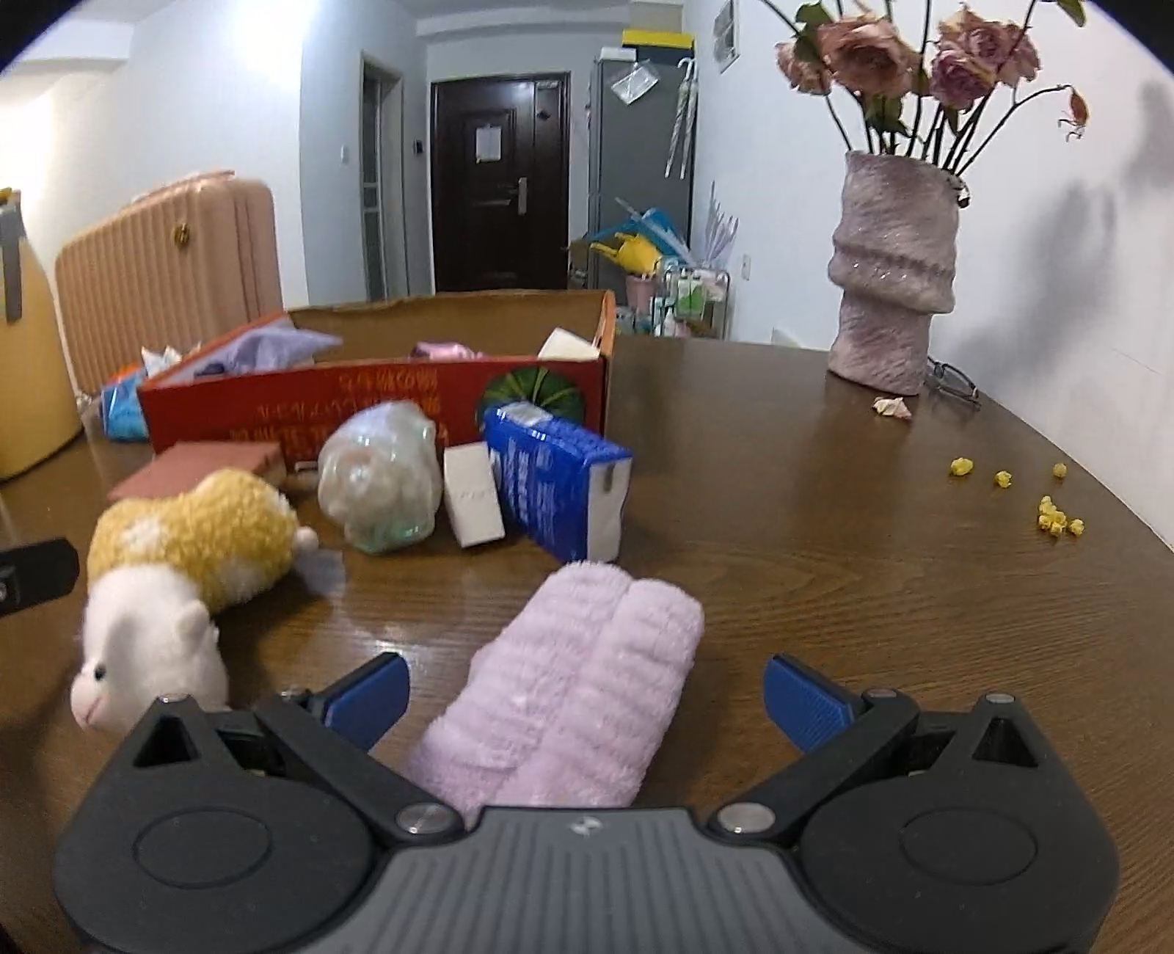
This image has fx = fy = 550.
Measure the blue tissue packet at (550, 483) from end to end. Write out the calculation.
True size ≈ 5.6 cm
Edges: (541, 545), (561, 419)
Apparent size = √((561 - 541)² + (545 - 419)²) = 128 px
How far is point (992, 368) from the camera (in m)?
0.53
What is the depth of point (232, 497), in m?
0.19
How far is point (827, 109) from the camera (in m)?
0.88
